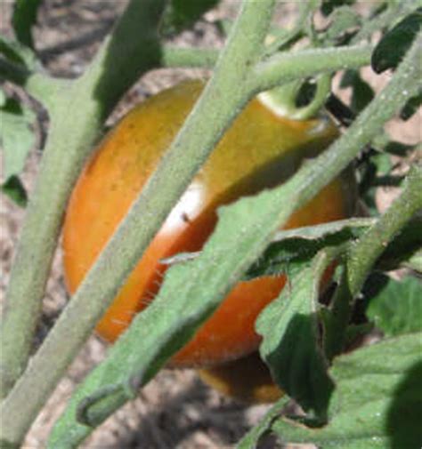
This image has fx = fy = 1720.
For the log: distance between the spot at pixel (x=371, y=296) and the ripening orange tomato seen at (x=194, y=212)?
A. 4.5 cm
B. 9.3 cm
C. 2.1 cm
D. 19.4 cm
A
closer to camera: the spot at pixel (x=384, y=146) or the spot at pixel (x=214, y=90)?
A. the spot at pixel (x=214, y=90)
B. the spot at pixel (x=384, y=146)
A
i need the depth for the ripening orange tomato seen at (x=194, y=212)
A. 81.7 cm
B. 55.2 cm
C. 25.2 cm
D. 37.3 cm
D
